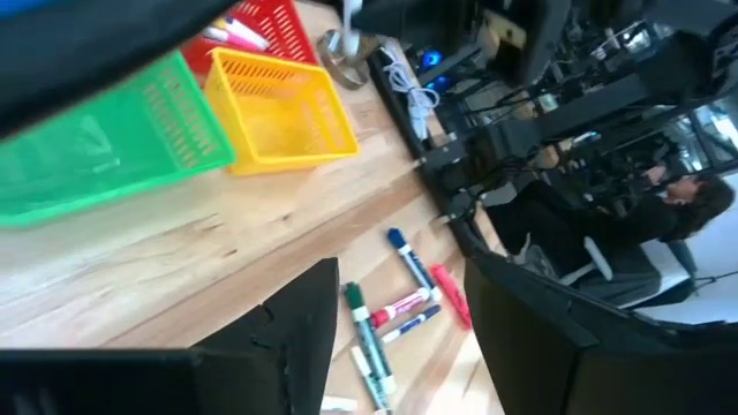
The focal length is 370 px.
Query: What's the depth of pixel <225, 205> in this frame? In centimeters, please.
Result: Pixel <225, 205> is at a depth of 34.4 cm.
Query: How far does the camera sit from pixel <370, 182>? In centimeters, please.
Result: Pixel <370, 182> has a depth from the camera of 53.2 cm.
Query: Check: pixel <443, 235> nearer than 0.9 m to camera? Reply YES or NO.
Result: YES
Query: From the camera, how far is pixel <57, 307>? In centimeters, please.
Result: Pixel <57, 307> has a depth from the camera of 22.8 cm.
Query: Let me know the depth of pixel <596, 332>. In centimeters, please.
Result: In this image, the depth of pixel <596, 332> is roughly 6.3 cm.
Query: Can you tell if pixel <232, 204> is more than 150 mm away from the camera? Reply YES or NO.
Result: YES
